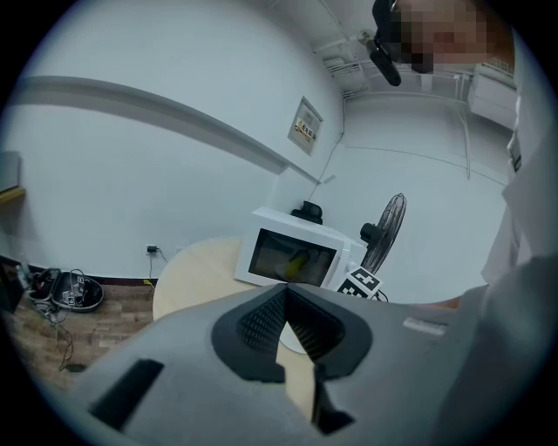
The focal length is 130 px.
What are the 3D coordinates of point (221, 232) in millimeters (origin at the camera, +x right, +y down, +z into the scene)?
(-590, 105, 1231)

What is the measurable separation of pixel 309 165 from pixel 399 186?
1110 millimetres

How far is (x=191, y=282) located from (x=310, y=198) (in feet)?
5.69

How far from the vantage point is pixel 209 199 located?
105.1 cm

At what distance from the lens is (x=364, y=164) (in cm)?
148.9

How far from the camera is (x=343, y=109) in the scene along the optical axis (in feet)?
5.30

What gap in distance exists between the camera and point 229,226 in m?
1.27

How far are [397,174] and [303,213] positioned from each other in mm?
1244

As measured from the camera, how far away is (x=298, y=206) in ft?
5.66

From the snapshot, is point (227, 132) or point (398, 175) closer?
point (227, 132)

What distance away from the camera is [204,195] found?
101.1 centimetres

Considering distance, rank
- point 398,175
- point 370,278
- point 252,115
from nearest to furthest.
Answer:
point 370,278 → point 252,115 → point 398,175

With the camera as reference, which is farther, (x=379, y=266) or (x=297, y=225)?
(x=379, y=266)

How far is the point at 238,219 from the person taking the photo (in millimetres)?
1310

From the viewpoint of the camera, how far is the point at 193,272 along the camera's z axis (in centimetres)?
39.0

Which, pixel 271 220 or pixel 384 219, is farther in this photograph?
pixel 384 219

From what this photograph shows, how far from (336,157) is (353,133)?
0.46m

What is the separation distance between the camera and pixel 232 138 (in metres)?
0.99

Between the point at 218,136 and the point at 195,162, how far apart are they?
0.28 meters

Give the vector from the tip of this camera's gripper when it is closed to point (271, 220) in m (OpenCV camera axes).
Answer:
(-0.039, -0.055, 0.285)

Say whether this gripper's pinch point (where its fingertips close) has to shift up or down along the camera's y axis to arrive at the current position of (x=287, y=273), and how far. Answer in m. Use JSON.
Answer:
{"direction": "down", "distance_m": 0.127}

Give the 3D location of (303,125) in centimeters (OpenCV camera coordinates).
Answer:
(25.1, -110.3, 129.4)

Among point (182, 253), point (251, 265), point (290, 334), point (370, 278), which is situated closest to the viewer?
point (370, 278)

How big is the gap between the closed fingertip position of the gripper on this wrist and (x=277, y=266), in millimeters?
341

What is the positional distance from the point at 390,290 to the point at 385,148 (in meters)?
1.70

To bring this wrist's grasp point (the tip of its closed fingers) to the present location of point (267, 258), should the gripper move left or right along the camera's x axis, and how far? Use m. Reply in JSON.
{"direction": "left", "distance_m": 0.056}

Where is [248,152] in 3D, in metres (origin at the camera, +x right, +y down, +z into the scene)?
(-0.316, -0.647, 1.136)
